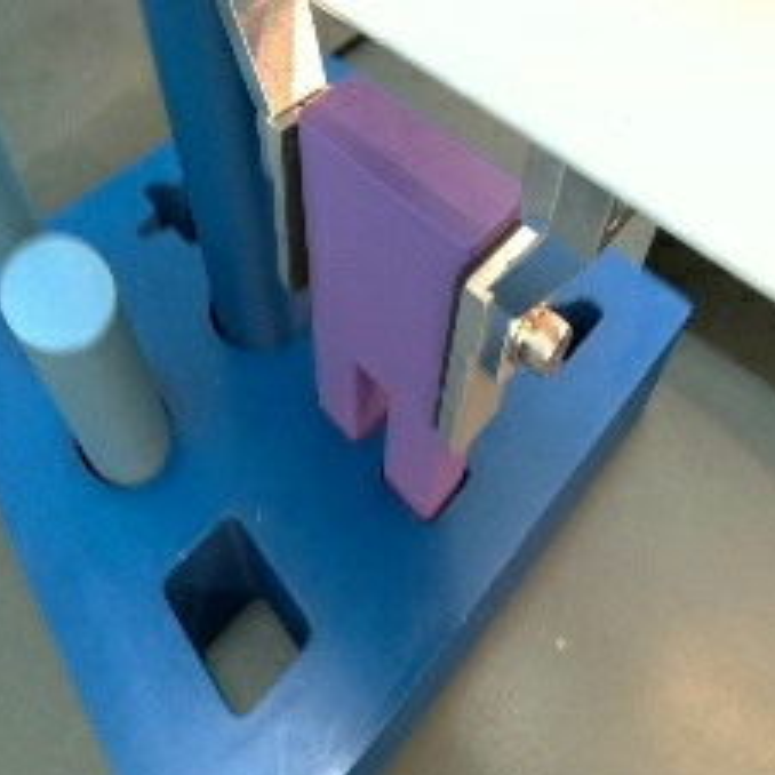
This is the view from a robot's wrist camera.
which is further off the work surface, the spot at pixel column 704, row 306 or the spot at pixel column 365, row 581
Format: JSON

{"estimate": "spot at pixel column 365, row 581"}

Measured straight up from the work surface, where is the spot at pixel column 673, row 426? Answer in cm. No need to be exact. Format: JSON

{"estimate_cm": 0}

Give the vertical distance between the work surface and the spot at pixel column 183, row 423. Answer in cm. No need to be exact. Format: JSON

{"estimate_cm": 5}

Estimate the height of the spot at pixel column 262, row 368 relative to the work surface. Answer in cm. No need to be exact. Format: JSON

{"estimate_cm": 5}

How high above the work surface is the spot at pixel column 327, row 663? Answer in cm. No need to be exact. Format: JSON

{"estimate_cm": 5}

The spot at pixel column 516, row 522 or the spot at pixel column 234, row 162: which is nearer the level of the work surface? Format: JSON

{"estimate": "spot at pixel column 516, row 522"}

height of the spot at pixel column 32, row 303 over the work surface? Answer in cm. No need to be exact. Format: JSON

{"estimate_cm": 10}

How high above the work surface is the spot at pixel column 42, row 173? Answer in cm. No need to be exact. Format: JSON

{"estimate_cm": 3}

